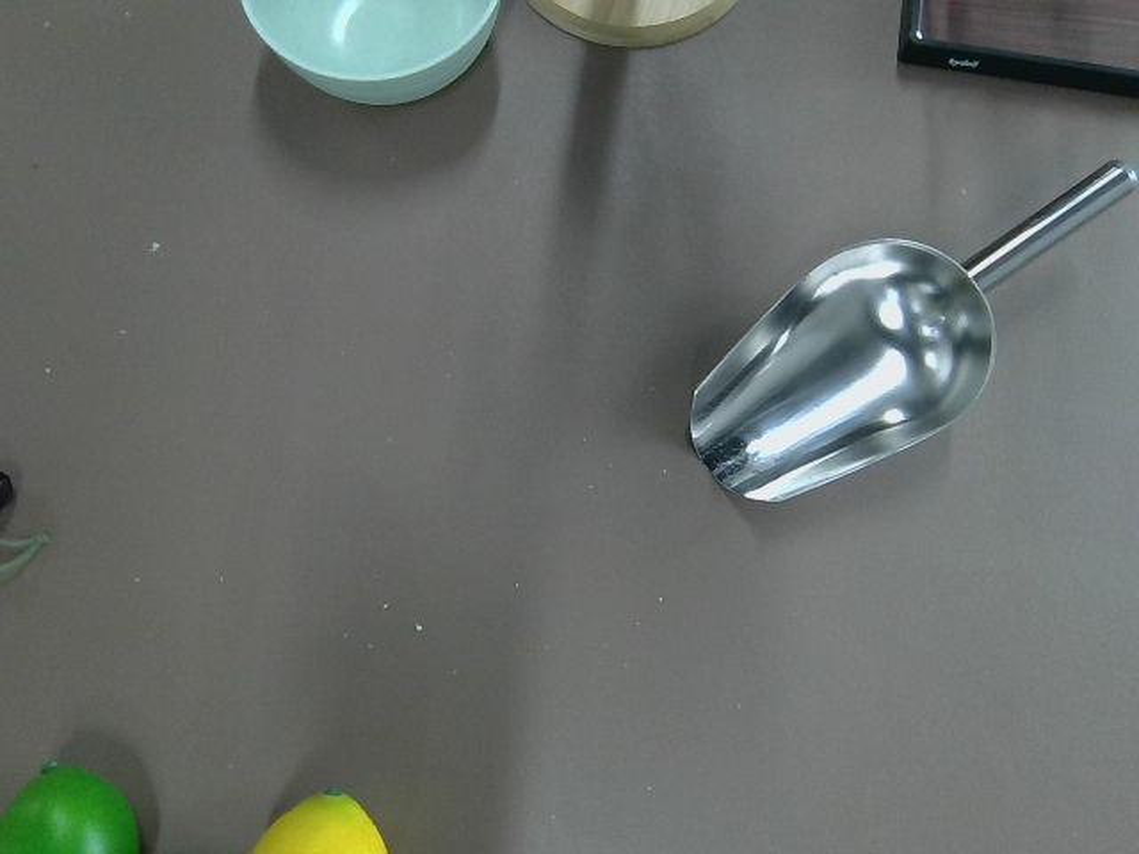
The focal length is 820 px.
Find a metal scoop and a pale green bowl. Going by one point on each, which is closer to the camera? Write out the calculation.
Metal scoop: at (872, 354), depth ≈ 40.0 cm
Pale green bowl: at (369, 52), depth ≈ 45.9 cm
Comparison: 40.0 < 45.9
Closer to the camera: metal scoop
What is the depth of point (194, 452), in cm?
41.7
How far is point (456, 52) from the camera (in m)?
0.406
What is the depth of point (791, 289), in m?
0.399
